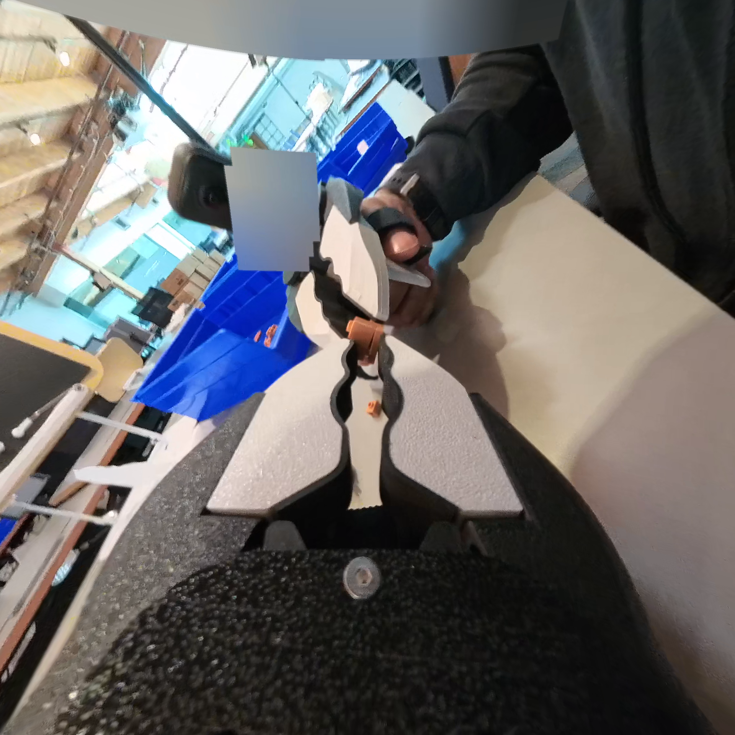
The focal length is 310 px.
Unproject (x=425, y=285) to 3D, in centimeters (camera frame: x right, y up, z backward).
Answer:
(3.4, 4.7, -17.8)

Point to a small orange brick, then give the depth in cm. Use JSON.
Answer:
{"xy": [370, 345], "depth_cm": 13.4}

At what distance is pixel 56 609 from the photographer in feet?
4.25

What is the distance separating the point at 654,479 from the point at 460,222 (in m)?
0.28

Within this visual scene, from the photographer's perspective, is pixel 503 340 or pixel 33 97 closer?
pixel 503 340

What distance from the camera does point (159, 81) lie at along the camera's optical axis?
4.36 m

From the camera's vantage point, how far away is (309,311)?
0.18m

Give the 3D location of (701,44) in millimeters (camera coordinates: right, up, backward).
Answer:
(119, 115, -110)

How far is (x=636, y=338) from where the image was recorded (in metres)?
0.15

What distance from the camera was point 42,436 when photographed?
0.45m

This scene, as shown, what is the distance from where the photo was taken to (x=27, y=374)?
18.97 inches

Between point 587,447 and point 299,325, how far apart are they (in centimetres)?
16.6

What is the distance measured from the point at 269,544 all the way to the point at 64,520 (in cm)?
210.7

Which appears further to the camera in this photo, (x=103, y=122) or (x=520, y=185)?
(x=103, y=122)

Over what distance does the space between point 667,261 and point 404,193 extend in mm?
184

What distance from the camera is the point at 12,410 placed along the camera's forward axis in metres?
0.45

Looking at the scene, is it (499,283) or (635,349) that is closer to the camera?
(635,349)

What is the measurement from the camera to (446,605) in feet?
0.15
